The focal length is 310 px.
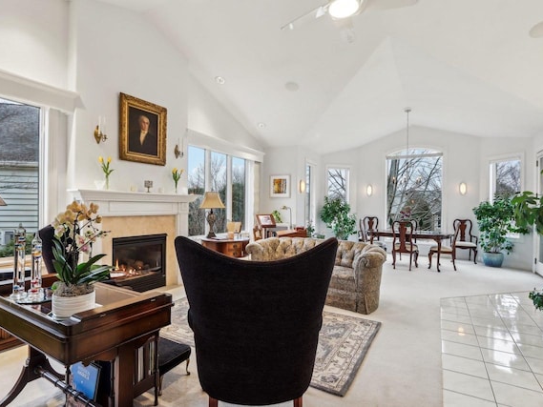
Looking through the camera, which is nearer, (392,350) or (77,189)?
(392,350)

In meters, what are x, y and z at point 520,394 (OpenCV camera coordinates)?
(1.75, 1.34, 2.26)

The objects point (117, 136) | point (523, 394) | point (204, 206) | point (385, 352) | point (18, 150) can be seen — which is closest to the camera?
point (523, 394)

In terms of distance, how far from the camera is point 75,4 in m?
3.59

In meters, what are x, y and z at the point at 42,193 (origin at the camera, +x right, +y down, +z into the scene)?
(-2.62, -0.12, 3.52)

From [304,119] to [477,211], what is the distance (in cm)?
437

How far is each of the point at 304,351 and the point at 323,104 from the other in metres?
5.10

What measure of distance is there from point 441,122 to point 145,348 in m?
7.77

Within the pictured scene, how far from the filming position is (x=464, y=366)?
2628mm

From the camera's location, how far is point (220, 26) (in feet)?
14.2

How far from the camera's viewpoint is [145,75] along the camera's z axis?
4381 millimetres

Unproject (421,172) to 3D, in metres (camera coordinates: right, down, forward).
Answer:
(4.01, -0.82, 8.54)

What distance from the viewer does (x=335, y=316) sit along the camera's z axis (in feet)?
12.1

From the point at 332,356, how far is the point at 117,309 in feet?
6.16

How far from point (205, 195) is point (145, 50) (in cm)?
225

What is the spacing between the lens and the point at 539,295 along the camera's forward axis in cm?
316

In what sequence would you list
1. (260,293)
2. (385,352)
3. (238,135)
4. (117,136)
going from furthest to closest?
1. (238,135)
2. (117,136)
3. (385,352)
4. (260,293)

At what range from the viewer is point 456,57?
13.9 feet

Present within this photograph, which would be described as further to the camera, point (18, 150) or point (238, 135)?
point (238, 135)

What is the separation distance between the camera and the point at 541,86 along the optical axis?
431 centimetres

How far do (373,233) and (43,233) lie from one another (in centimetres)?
608

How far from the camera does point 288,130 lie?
22.2ft

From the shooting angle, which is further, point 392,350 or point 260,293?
point 392,350
